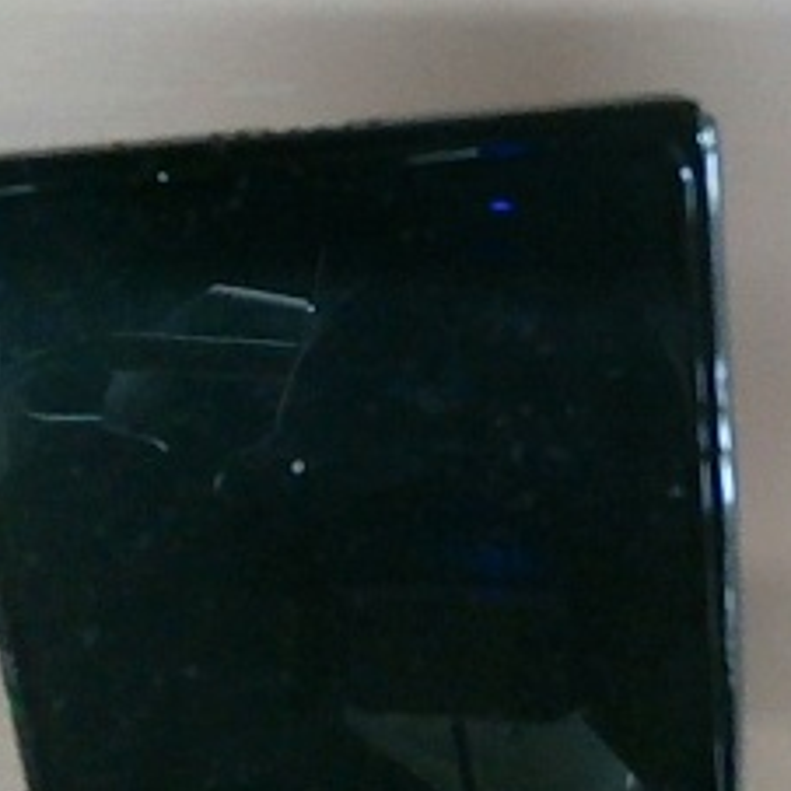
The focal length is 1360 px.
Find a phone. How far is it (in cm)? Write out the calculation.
Location: (341, 418)
Opposite edges: (8, 679), (732, 644)
Size in the image = √((732 - 8)² + (679 - 644)²) = 725 px
True size ≈ 7.1 cm
Distance = focal length · true size / size in the image = 1360 · 7.1 / 725 = 13.3 cm
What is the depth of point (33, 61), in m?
0.192
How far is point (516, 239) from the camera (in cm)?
11.9
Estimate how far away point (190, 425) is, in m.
0.126
